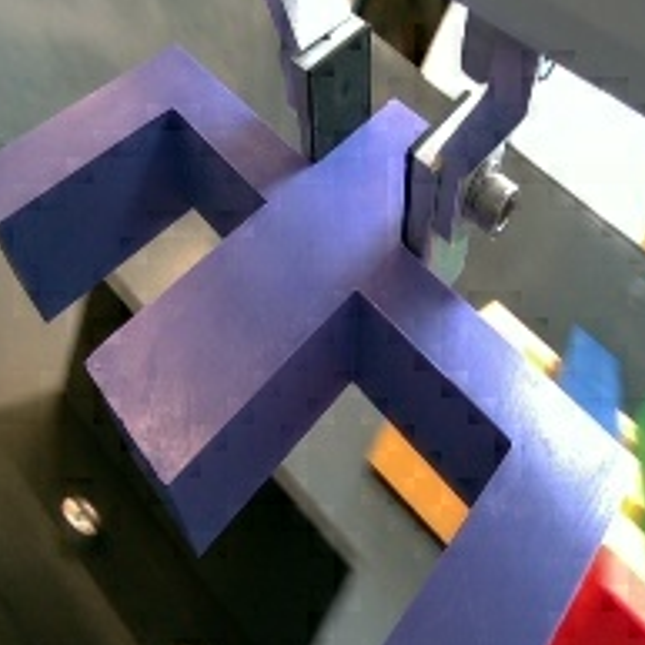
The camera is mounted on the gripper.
What's the as-the-crow-flies distance from the point at (x=509, y=519) to the point at (x=312, y=362) in centimetres?
Answer:
approximately 4.9 cm
Which of the point at (x=509, y=519) or the point at (x=15, y=472) is the shorter distance from the camera?
Answer:
the point at (x=509, y=519)
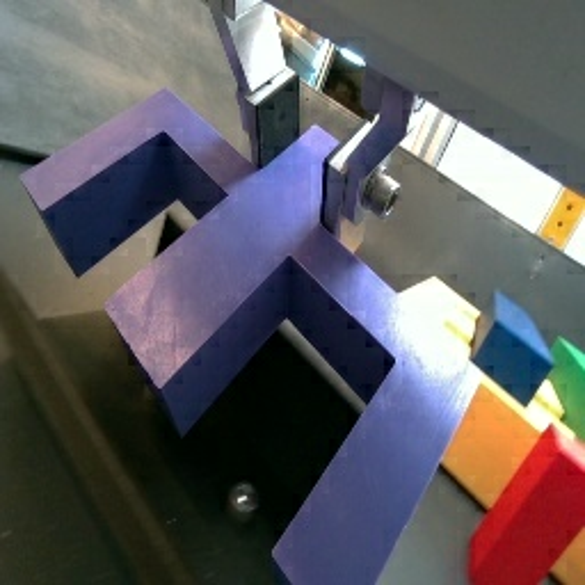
What's the as-the-crow-flies distance from the point at (x=476, y=204) to the point at (x=81, y=437) in centimetres?
Answer:
approximately 52.5 cm
Which of the point at (x=94, y=321) or the point at (x=81, y=437) is the shorter distance from the camera?
Answer:
the point at (x=81, y=437)
